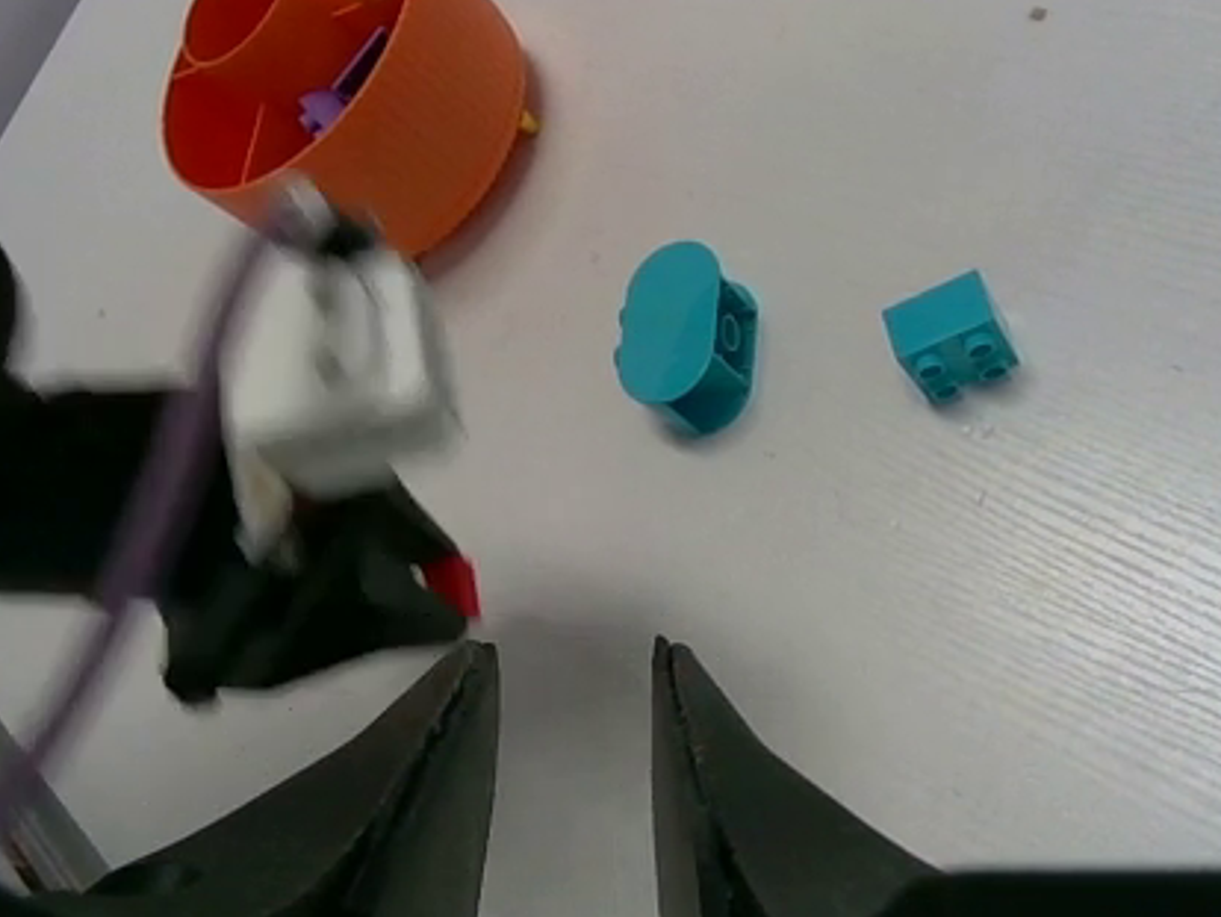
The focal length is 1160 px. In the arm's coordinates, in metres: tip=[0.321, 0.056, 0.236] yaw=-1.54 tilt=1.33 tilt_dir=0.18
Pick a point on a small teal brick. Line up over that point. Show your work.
Small teal brick: at (948, 331)
Where the gripper would land: (997, 864)
Gap right in the image ~ 0.012 m (measured parallel to the ground, though from here the point appears left of the landing spot)
Gap up in the image ~ 0.152 m
Image right, in the arm's axes = (cos(yaw), sin(yaw)) = (cos(-1.54), sin(-1.54)) = (0.031, -1.000)
Image up, in the arm's axes = (-sin(yaw), cos(yaw)) = (1.000, 0.031)
Move = gap right * image right + gap up * image up = 0.012 * (0.031, -1.000) + 0.152 * (1.000, 0.031) = (0.152, -0.007) m
Goal = tip + move = (0.321, 0.056) + (0.152, -0.007) = (0.473, 0.049) m
Distance to move = sqrt(0.152**2 + (-0.007)**2) = 0.152 m
Lined up before moving (within 0.02 m)? 0.152 >= 0.02, so no
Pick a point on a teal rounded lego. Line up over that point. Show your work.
Teal rounded lego: at (691, 322)
Where the gripper would land: (997, 864)
Gap right in the image ~ -0.074 m
Gap up in the image ~ 0.183 m
Image right, in the arm's axes = (cos(yaw), sin(yaw)) = (cos(-1.54), sin(-1.54)) = (0.031, -1.000)
Image up, in the arm's axes = (-sin(yaw), cos(yaw)) = (1.000, 0.031)
Move = gap right * image right + gap up * image up = -0.074 * (0.031, -1.000) + 0.183 * (1.000, 0.031) = (0.181, 0.080) m
Goal = tip + move = (0.321, 0.056) + (0.181, 0.080) = (0.502, 0.136) m
Distance to move = sqrt(0.181**2 + 0.080**2) = 0.198 m
Lined up before moving (within 0.02 m)? 0.198 >= 0.02, so no
